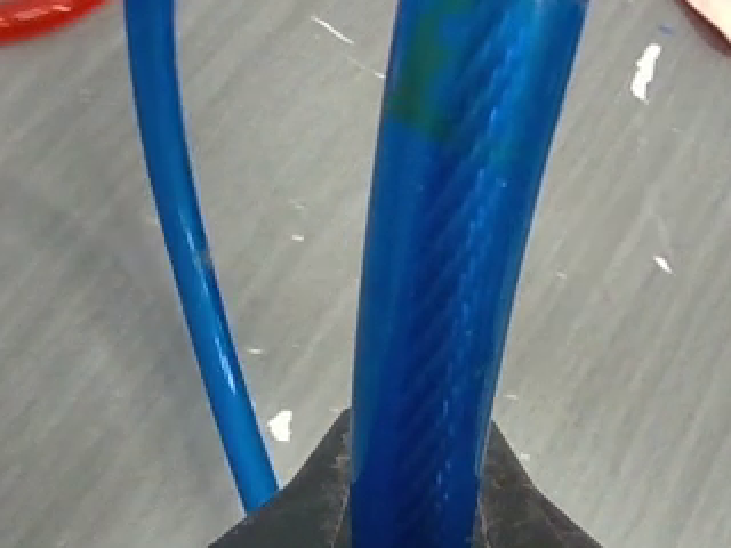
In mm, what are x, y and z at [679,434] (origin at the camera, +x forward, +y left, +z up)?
(368, -133, -68)

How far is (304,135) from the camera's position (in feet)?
1.11

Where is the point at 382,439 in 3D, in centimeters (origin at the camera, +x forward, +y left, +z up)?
(7.6, -0.2, -1.4)

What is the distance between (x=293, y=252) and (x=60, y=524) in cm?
11.9

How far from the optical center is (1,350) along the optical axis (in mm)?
284

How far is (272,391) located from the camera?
1.023ft

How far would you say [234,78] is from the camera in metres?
0.33

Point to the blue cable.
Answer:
(432, 350)

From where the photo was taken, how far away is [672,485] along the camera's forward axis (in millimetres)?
362

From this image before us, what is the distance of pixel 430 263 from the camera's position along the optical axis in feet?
0.22

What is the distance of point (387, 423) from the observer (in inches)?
2.95

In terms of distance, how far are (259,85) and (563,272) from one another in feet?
0.46

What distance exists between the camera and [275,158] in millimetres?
333

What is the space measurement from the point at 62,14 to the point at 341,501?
259 millimetres

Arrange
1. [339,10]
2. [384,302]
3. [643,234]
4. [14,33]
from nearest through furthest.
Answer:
[384,302], [14,33], [339,10], [643,234]

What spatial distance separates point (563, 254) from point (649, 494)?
105 mm

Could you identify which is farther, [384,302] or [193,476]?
[193,476]

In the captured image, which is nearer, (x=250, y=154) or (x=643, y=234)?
(x=250, y=154)
